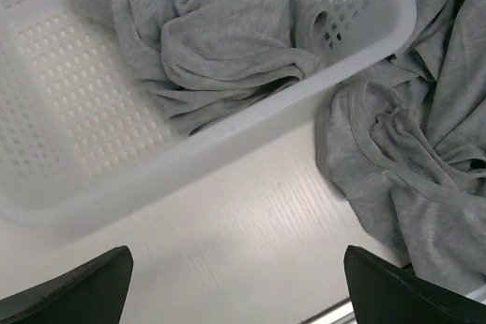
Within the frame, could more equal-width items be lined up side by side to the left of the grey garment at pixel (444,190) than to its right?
yes
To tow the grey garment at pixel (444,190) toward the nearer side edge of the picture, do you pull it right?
yes
